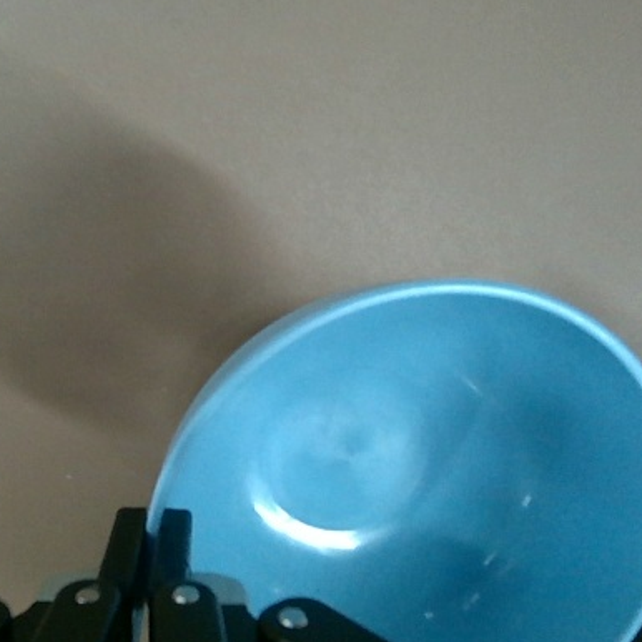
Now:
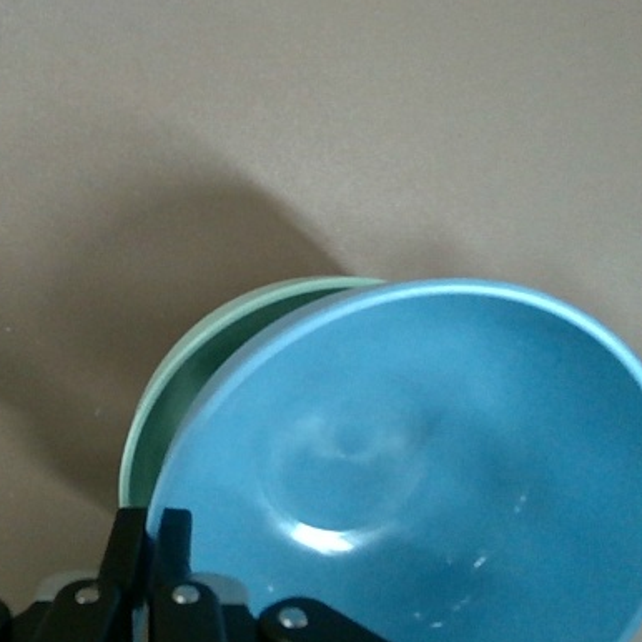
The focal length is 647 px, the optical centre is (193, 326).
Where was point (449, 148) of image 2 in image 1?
[474, 246]
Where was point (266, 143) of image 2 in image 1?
[341, 253]
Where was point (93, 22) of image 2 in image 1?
[222, 184]
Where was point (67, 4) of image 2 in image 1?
[204, 174]
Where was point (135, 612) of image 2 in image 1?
on the gripper
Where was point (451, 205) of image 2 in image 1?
hidden
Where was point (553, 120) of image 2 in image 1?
[551, 220]
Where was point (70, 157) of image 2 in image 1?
[207, 272]
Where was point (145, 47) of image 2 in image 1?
[256, 197]
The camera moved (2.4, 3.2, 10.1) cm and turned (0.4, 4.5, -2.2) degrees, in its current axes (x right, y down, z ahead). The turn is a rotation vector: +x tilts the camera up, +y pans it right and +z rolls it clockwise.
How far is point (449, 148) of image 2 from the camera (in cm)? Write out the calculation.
Same point in image 1: (474, 246)
Lens distortion: small
Without the rotation = (474, 246) rotated by (-0.4, -4.5, 2.2) degrees = (418, 262)
Disparity in y = 262 - 148 = 114 px
Pixels from centre = 262 - 326 = -64 px
Depth = (focal length · move down - pixels from centre · move ahead) / disparity = (647 · 3.2 - (-64) · 10.1) / 114 = (2070.4 - (-646.4)) / 114 = 2716.8 / 114 = 23.8 cm
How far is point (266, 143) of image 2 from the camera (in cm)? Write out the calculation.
Same point in image 1: (341, 253)
Lens distortion: small
Without the rotation = (341, 253) rotated by (-0.4, -4.5, 2.2) degrees = (291, 263)
Disparity in y = 263 - 143 = 120 px
Pixels from centre = 263 - 326 = -63 px
Depth = (focal length · move down - pixels from centre · move ahead) / disparity = (647 · 3.2 - (-63) · 10.1) / 120 = (2070.4 - (-636.3)) / 120 = 2706.7 / 120 = 22.6 cm
